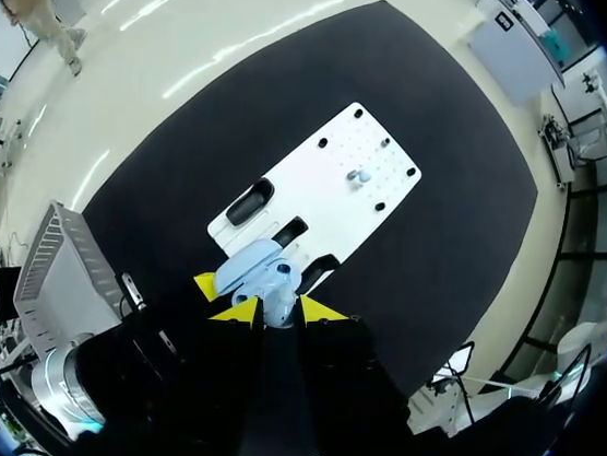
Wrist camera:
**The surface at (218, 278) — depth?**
12.6 cm.

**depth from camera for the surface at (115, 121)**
28.0 cm.

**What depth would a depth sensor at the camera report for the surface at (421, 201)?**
32.8 cm.

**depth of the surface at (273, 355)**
29.1 cm.

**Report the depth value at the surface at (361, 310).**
30.8 cm.

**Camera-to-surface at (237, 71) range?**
30.9 cm.

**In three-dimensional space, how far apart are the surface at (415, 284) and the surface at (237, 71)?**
44.6 cm.

